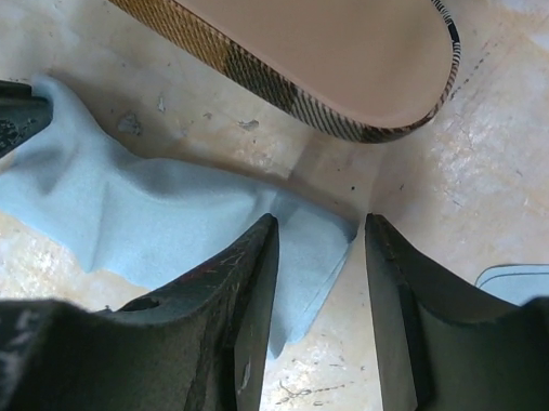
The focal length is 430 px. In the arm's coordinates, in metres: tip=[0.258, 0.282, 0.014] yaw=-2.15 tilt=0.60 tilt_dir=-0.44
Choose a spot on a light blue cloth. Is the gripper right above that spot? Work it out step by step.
Light blue cloth: pixel (135, 217)
Going straight down, the gripper lands at: (324, 220)
Offset right in the image ≈ -0.068 m
Offset up in the image ≈ -0.002 m
Image right, in the arm's axes = (cos(yaw), sin(yaw)) = (cos(-2.15), sin(-2.15)) = (-0.547, -0.837)
Image up, in the arm's axes = (-sin(yaw), cos(yaw)) = (0.837, -0.547)
Move = offset right × image right + offset up × image up = -0.068 × (-0.547, -0.837) + (-0.002) × (0.837, -0.547) = (0.036, 0.058) m
Target = tip + move = (0.258, 0.282) + (0.036, 0.058) = (0.294, 0.340) m
Length of the move = √(0.036² + 0.058²) = 0.068 m
Lined up (within 0.02 m)? 0.068 ≥ 0.02, so no
